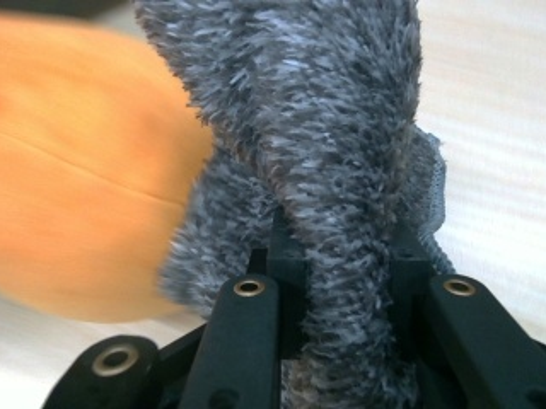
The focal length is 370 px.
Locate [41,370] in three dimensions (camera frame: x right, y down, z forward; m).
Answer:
(-0.111, 0.080, 0.185)

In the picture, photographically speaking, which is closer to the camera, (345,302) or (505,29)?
(345,302)

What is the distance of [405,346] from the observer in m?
0.08

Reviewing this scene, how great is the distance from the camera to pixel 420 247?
3.13 inches

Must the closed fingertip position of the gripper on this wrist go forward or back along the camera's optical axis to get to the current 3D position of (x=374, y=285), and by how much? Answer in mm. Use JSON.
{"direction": "back", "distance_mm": 35}

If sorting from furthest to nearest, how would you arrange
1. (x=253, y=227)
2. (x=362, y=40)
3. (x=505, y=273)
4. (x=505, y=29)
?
(x=505, y=29), (x=505, y=273), (x=253, y=227), (x=362, y=40)

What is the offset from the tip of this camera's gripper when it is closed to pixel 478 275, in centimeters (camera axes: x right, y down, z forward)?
(8.6, 2.9, 6.7)

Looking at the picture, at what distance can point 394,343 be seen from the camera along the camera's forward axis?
0.262 ft

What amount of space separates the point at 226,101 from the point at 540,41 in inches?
10.69

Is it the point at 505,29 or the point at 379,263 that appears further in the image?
the point at 505,29

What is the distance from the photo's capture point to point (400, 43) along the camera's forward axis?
0.244 ft

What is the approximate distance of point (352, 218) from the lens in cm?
7.7

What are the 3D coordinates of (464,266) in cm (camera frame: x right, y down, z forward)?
(9.8, 3.2, 18.1)

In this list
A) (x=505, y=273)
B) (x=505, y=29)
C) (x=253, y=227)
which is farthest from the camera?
(x=505, y=29)

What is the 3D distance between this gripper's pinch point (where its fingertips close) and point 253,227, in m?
0.03

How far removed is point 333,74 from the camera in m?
0.07

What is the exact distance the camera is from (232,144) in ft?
0.30

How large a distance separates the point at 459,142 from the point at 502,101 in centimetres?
4.6

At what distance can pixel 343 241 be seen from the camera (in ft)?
0.25

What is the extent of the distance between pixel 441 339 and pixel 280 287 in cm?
3.2

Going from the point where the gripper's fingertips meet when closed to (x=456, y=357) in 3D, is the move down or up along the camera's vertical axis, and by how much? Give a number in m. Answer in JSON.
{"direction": "down", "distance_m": 0.017}

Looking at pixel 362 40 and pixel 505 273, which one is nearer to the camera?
pixel 362 40

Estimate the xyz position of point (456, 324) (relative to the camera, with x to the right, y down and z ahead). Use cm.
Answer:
(3.0, 2.0, 5.9)

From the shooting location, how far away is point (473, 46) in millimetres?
252

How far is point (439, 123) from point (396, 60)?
170 mm

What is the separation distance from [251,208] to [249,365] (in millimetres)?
49

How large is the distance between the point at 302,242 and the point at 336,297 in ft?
0.04
